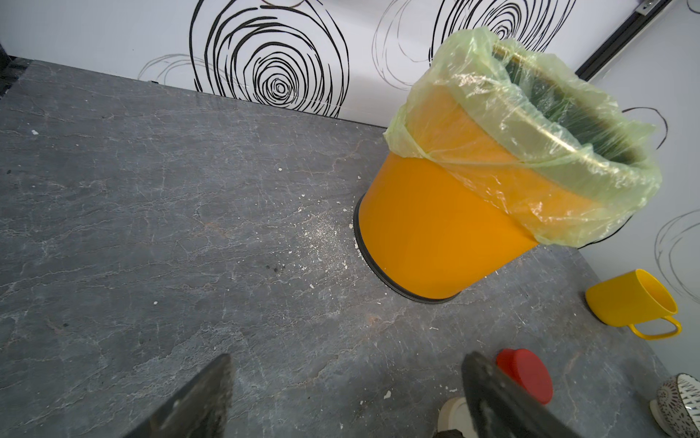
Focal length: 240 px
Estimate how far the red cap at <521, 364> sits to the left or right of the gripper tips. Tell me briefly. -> 24.9 centimetres to the right or so.
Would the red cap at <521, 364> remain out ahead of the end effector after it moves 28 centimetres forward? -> no
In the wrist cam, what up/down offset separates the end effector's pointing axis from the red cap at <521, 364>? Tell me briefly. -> Just 24.0 centimetres down.
